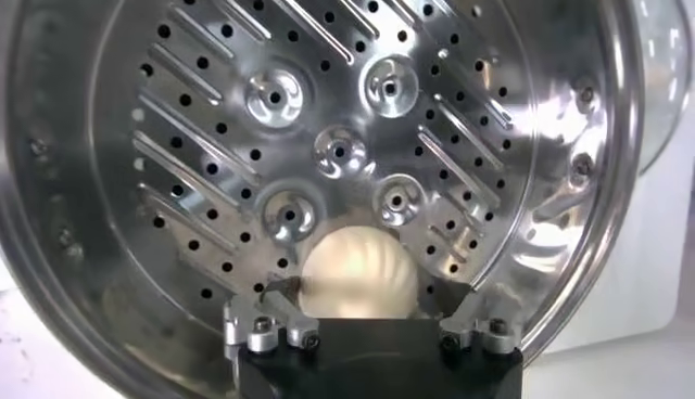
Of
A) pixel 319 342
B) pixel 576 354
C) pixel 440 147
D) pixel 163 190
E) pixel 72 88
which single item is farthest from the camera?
pixel 576 354

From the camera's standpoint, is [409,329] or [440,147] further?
[440,147]

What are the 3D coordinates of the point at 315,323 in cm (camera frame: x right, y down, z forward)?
(-1.5, 5.2, 14.9)

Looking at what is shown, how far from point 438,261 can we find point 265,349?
148 mm

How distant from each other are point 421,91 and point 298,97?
78 mm

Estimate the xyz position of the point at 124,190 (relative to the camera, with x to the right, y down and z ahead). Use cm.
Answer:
(-12.8, -0.6, 20.0)

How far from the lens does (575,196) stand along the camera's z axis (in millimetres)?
214

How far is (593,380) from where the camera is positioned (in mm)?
441

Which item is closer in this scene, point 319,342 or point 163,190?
point 319,342

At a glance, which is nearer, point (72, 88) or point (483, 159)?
point (72, 88)

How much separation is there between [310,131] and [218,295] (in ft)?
0.391

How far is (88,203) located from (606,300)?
595 mm

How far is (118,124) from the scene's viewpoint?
193mm

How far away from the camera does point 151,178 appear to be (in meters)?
0.208

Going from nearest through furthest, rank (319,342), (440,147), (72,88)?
(319,342)
(72,88)
(440,147)

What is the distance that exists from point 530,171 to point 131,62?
25.7 centimetres

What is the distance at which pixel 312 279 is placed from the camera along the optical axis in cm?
24.0

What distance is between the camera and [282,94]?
21.1cm

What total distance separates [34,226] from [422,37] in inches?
8.73

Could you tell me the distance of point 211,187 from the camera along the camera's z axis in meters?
0.216

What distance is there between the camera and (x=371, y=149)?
0.747 feet

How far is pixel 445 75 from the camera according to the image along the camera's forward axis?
22.8cm

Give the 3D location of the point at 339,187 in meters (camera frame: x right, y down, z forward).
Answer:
(-0.008, -0.009, 0.229)
